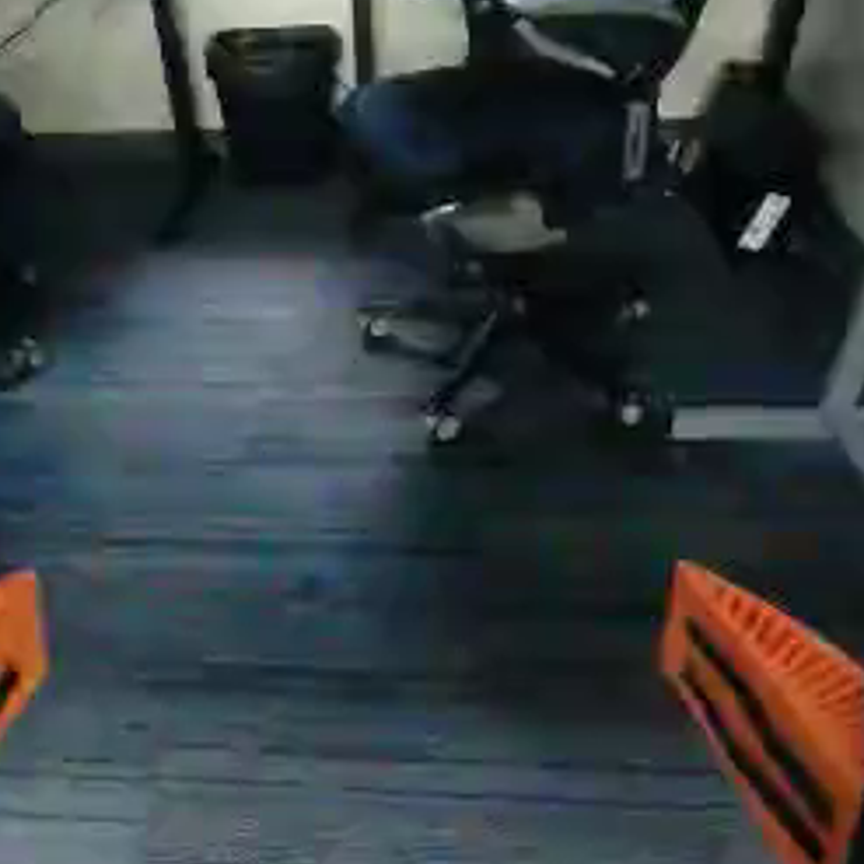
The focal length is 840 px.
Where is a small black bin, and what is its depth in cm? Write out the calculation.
Location: (271, 75)
Edge pixels: (274, 29), (274, 183)
Size in pixels = 183 - 29 = 154 px
True size ~ 41.4 cm
Depth = focal length * true size / size in pixels = 840 * 41.4 / 154 = 225.8 cm
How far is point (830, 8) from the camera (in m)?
2.000
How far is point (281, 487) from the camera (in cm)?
148.3
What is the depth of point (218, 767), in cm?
108.9
